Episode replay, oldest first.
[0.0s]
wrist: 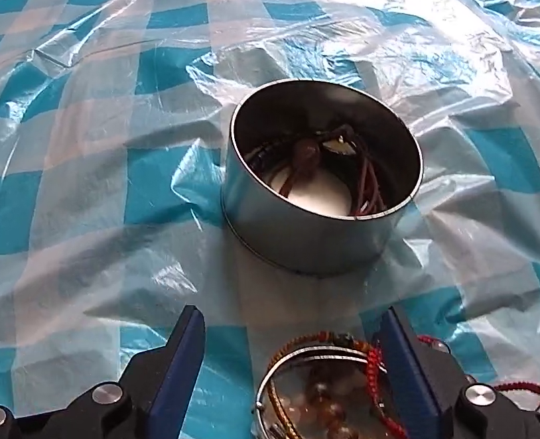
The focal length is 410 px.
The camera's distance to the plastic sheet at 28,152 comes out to 22.2 cm.
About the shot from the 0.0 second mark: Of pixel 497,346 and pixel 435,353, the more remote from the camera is pixel 497,346.
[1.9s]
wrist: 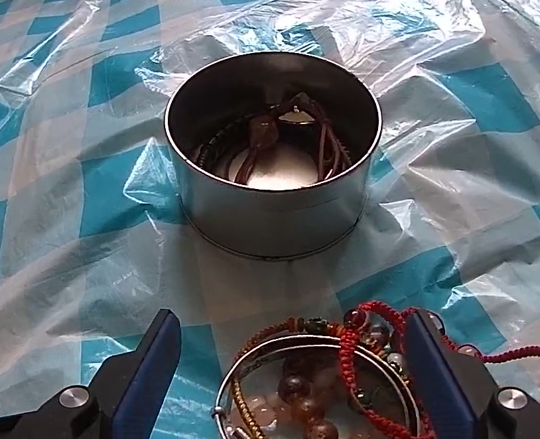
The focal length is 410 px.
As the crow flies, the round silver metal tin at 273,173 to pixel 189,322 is 8.8 cm.
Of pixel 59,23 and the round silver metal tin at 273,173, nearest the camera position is the round silver metal tin at 273,173.
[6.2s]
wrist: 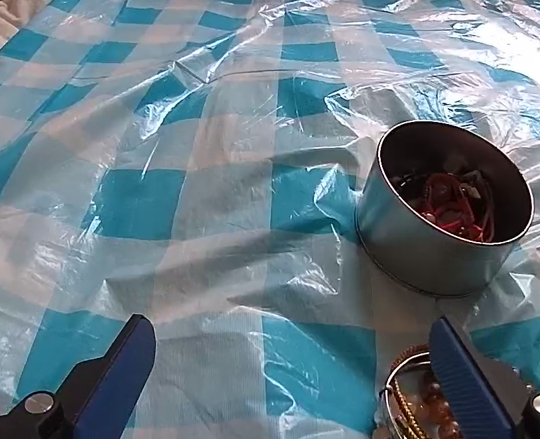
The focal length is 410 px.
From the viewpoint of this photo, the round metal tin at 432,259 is 19.0 cm away.
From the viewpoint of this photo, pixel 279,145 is 26.6 cm away.
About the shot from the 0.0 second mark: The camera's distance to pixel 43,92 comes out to 25.6 cm.
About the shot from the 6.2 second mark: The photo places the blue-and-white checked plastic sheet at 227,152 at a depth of 26.3 cm.
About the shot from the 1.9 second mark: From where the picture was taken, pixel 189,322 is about 16.0 cm away.
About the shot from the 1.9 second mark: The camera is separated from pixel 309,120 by 21.2 cm.
